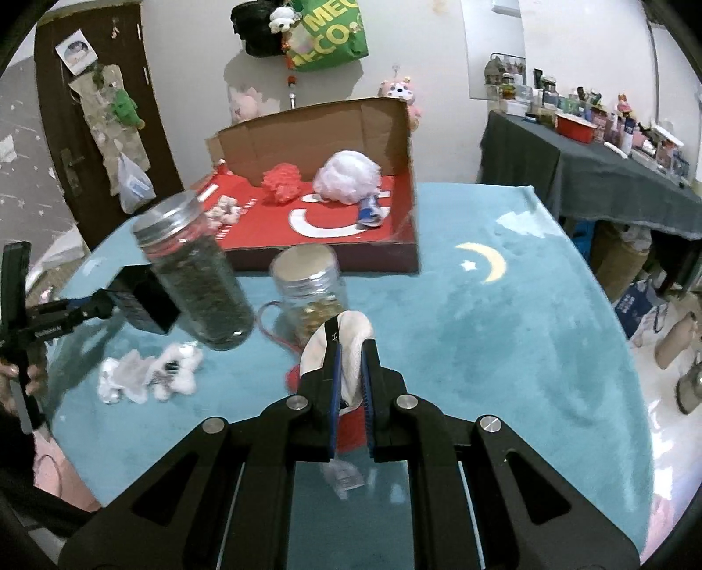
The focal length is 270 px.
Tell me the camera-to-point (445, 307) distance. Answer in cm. I'd say 21.6 centimetres.
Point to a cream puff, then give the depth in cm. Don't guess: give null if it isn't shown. (351, 347), 11.6 centimetres
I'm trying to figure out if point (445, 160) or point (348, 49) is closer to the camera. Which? The closer one is point (348, 49).
